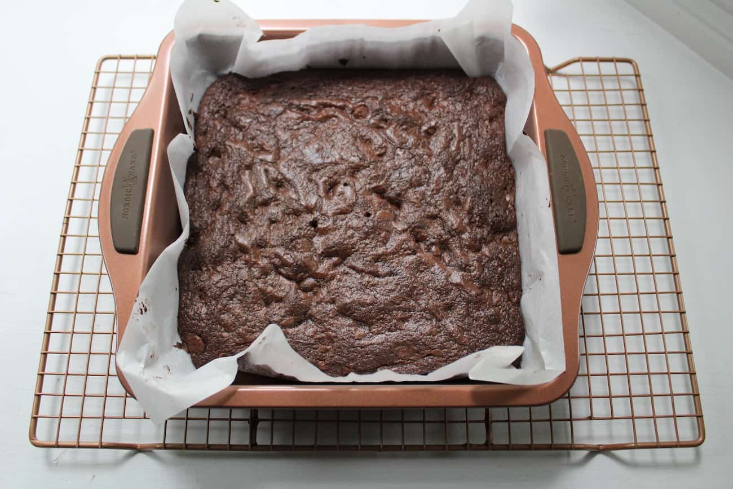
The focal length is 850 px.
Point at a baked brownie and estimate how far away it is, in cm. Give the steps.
Location: (351, 219)
Opposite edges: (193, 216), (515, 222)
Size in the image = √((515 − 193)² + (222 − 216)²) = 322 px
Real size ≈ 21.1 cm
Depth = focal length × real size ÷ size in the image = 850 × 21.1 ÷ 322 = 55.7 cm
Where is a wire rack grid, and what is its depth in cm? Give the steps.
Location: (610, 317)
Opposite edges: (45, 337), (681, 296)
Size in the image = √((681 − 45)² + (337 − 296)²) = 637 px
Real size ≈ 43.8 cm
Depth = focal length × real size ÷ size in the image = 850 × 43.8 ÷ 637 = 58.4 cm
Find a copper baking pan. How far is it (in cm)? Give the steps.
Location: (308, 393)
Opposite edges: (99, 210), (586, 273)
Size in the image = √((586 − 99)² + (273 − 210)²) = 491 px
Real size ≈ 30.8 cm
Depth = focal length × real size ÷ size in the image = 850 × 30.8 ÷ 491 = 53.3 cm
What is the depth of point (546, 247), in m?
0.525
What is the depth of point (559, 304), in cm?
50.8
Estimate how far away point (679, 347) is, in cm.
58.8
